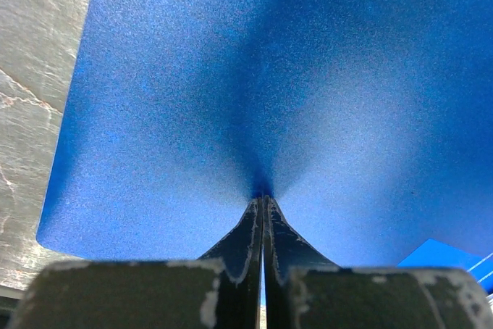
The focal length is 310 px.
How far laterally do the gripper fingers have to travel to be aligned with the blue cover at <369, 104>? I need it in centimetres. 4.3 centimetres to the right
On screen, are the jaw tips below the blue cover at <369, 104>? Yes
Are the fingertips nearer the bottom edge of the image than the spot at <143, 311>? No
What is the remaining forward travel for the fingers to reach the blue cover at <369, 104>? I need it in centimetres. About 1.7 centimetres
